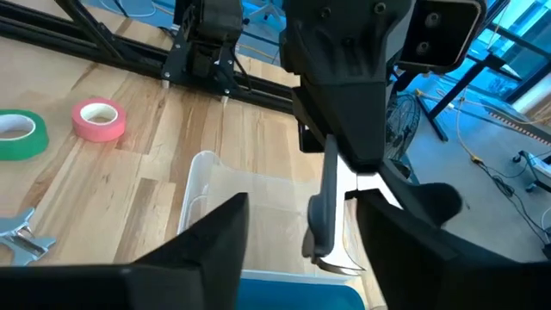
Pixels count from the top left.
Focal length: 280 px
How far apart are the point at x=74, y=109 and the point at x=175, y=69 in real space, point to point? In cm, please. Number only.
18.8
How far back from the remover at x=25, y=244 is the point at x=525, y=249 along the optical axis? In cm, please. Number only.
189.2
What is the distance between the camera and the point at x=156, y=70? In cm, please. Number only.
49.6
Roughly how much farther back than the point at x=68, y=66 is the point at x=525, y=187? In cm, please. Number only.
242.5
quick check: the point at x=175, y=69 or the point at x=370, y=90 closer to cam?
point at x=370, y=90
What's the 3D distance the remover at x=25, y=244 to the point at x=370, y=90? In cm, please. Number only.
33.3
